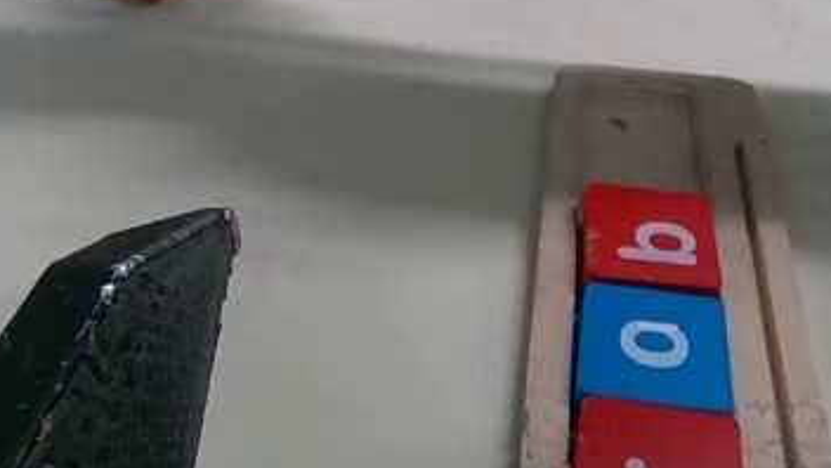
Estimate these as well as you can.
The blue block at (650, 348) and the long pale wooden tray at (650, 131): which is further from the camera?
The long pale wooden tray

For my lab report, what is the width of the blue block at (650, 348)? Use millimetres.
About 31 millimetres

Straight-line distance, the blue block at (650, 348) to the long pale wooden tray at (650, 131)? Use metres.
About 0.088 metres

